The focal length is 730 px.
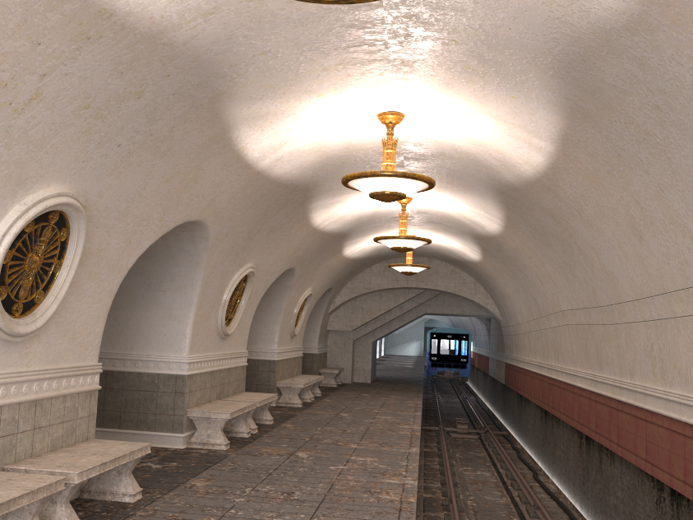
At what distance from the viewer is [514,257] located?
13856mm

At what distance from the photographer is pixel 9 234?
5015 mm

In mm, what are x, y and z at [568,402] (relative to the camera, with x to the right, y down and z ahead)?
(3743, 2409, 12439)

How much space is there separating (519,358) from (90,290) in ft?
46.6

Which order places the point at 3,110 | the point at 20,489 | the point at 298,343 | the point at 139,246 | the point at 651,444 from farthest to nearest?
the point at 298,343 > the point at 651,444 > the point at 139,246 > the point at 20,489 > the point at 3,110

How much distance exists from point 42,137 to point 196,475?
4467 mm

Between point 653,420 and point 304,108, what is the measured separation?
4.92 m

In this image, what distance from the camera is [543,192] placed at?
28.8 ft

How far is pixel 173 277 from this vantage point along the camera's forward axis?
965cm

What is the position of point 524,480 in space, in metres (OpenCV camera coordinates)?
(3.15, 3.89, 12.99)

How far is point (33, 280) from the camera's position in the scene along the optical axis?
5.63 metres

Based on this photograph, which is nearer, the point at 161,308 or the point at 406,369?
the point at 161,308

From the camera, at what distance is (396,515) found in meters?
6.70

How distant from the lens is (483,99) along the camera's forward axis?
6.90 m

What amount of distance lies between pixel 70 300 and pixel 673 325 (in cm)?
559

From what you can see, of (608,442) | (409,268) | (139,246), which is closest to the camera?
(139,246)

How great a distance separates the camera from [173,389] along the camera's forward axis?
9.74 metres

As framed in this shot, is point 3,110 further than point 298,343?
No

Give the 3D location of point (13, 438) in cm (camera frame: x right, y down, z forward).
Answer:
(-261, 140, 562)

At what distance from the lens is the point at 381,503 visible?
711 cm

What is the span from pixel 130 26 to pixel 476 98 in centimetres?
347

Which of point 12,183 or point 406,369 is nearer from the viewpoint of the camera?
point 12,183

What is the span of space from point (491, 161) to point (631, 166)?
2.86 m
